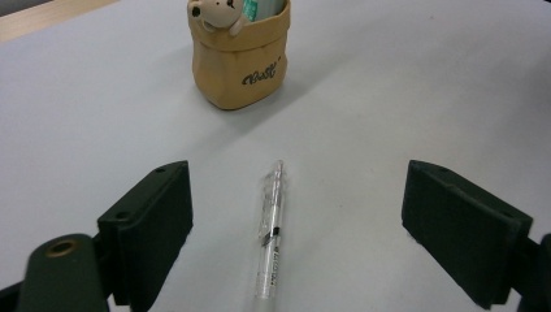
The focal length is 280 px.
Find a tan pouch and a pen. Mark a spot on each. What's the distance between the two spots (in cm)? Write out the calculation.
Tan pouch: pixel (239, 61), depth ≈ 21.2 cm
Pen: pixel (274, 186), depth ≈ 20.6 cm
Offset in the image plane ≈ 9.7 cm
Depth offset = 21.2 − 20.6 = 0.6 cm
Straight-line distance = √(offset in the image plane² + depth offset²) = √(9.7² + 0.6²) = 9.7 cm
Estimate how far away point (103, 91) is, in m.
0.257
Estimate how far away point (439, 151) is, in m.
0.237
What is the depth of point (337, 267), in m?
0.180
